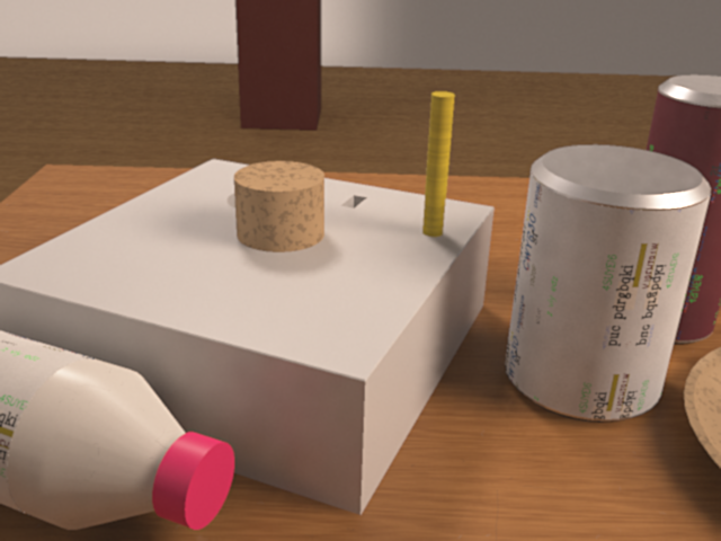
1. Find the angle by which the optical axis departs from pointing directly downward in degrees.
approx. 64 degrees
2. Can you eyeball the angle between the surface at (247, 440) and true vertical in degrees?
approx. 0 degrees
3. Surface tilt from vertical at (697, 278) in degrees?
approx. 0 degrees
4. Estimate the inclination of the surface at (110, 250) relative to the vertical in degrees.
approx. 90 degrees
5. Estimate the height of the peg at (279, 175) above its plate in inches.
approx. 1.2 inches
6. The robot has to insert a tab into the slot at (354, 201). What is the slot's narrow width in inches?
approx. 0.3 inches
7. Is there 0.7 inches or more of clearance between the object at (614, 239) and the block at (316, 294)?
yes
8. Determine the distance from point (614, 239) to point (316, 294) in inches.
approx. 4.8 inches
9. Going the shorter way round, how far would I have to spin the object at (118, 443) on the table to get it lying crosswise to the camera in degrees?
approx. 23 degrees
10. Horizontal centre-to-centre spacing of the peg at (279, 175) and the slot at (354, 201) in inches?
approx. 2.3 inches
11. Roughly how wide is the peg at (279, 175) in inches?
approx. 1.7 inches
